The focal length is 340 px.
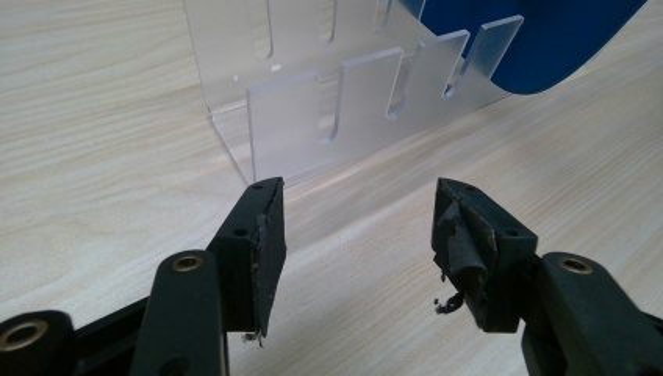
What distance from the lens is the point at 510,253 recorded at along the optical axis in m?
0.073

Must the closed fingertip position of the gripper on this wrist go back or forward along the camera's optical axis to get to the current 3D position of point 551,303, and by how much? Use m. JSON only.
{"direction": "back", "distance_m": 0.051}

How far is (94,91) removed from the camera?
0.193m

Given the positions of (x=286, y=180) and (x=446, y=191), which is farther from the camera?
(x=286, y=180)

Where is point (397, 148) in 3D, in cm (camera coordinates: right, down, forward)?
(3.8, -2.3, 19.7)

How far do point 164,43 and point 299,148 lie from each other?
0.487ft

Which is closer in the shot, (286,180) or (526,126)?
(286,180)

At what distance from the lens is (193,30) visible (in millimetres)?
150

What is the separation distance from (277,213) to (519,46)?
6.21 inches

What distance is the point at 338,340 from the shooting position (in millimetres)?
134

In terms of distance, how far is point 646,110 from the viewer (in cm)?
25.1

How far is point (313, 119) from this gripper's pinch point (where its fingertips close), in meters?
0.044

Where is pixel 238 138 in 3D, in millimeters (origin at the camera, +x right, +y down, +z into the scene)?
(-51, -27, 185)

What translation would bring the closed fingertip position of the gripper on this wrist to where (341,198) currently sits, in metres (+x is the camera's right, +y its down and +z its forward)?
(-0.005, -0.002, 0.059)

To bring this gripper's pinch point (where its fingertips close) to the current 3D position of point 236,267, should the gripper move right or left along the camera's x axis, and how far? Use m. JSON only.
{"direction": "left", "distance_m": 0.030}

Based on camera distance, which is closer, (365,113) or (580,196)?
(365,113)

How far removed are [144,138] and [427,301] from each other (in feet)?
0.533

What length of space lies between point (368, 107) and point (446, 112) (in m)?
0.071

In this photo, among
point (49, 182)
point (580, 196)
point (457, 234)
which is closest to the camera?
point (457, 234)

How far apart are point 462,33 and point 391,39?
8.4cm

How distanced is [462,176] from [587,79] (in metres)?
0.168

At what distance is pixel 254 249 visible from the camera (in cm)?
7.3

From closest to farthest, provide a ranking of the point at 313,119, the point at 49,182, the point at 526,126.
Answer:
the point at 313,119 < the point at 49,182 < the point at 526,126

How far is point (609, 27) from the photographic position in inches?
5.33

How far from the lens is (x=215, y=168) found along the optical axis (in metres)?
0.173

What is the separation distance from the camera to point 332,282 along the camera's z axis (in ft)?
0.483

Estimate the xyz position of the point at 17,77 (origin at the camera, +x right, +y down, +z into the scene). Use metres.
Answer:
(-0.178, -0.063, 0.192)
